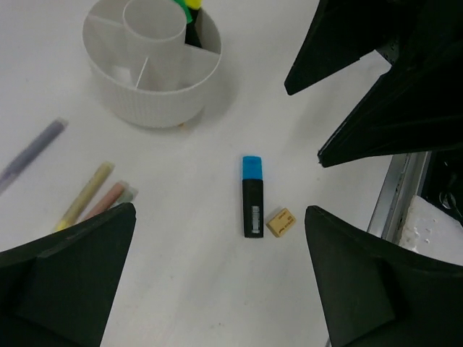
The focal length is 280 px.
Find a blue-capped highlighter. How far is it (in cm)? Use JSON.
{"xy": [253, 182], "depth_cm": 35.4}
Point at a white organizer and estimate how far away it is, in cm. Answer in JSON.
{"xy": [134, 94], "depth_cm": 28.2}
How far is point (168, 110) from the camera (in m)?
0.31
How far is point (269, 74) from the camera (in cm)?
44.3
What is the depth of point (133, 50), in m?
0.29
